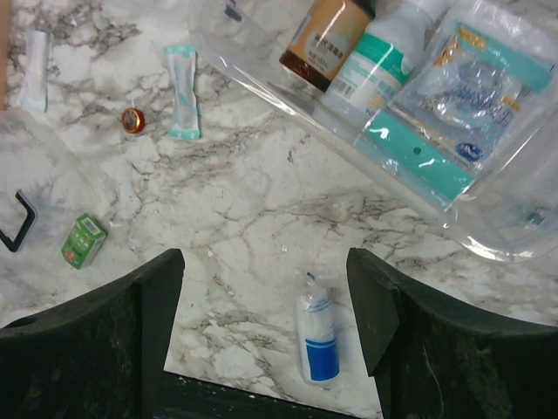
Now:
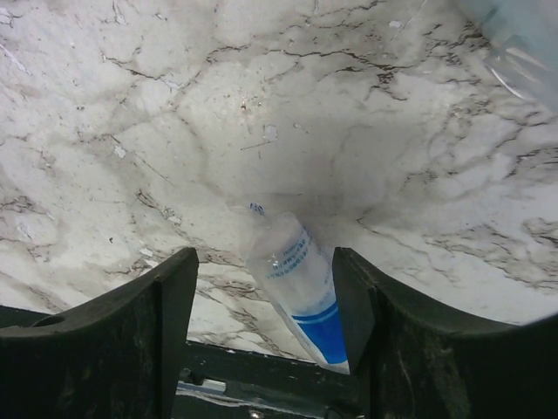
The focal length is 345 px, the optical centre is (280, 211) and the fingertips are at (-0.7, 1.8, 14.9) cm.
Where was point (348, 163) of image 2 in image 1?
[321, 263]
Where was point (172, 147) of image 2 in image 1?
[236, 252]
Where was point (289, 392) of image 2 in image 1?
out of view
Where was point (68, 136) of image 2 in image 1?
[186, 245]
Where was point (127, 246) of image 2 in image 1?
[200, 310]
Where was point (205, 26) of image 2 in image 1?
[259, 201]
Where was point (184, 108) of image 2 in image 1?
[245, 234]
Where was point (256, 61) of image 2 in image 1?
[279, 216]
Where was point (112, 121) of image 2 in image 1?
[210, 238]
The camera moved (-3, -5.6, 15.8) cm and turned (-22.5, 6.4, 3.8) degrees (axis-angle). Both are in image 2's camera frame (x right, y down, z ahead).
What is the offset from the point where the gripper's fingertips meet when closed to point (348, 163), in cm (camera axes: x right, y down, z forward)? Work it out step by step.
In image 1: (321, 263)
Lens distortion: small
Corrected for the turn = (321, 263) rotated by (22.5, -6.4, -3.8) degrees = (281, 124)
Parallax in x = 281 - 348 = -67 px
Pixels from centre = 281 - 280 = 1 px
Depth = (focal length * move right - pixels from centre * move ahead) / parallax = (345 * (-3) - 1 * 15.8) / (-67) = (-1035 - 15.8) / (-67) = -1050.8 / (-67) = 15.7 cm
Right of the camera = (x - centre x) * depth / focal length = (348 - 280) * 15.7 / 345 = 3.1 cm
Down from the camera = (y - centre y) * depth / focal length = (163 - 211) * 15.7 / 345 = -2.2 cm
Offset = (right, down, depth) - fingertips = (3.1, -2.2, 15.7) - (-0.7, 1.8, 14.9) = (3.8, -4.0, 0.8) cm
Would the fingertips close on that exact spot? no
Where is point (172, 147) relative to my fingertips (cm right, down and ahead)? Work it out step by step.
In image 1: (236, 252)
Lens distortion: small
Corrected for the turn = (236, 252) rotated by (22.5, -6.4, -3.8) degrees = (192, 118)
Parallax in y = 118 - 147 = -29 px
Pixels from centre = 118 - 211 = -93 px
Depth = (focal length * move down - pixels from centre * move ahead) / parallax = (345 * (-5.6) - (-93) * 15.8) / (-29) = (-1932 - (-1469.4)) / (-29) = -462.6 / (-29) = 16.0 cm
Right of the camera = (x - centre x) * depth / focal length = (172 - 280) * 16.0 / 345 = -5.0 cm
Down from the camera = (y - centre y) * depth / focal length = (147 - 211) * 16.0 / 345 = -3.0 cm
Offset = (right, down, depth) - fingertips = (-5.0, -3.0, 16.0) - (-0.7, 1.8, 14.9) = (-4.3, -4.8, 1.1) cm
Would the fingertips close on that exact spot? no
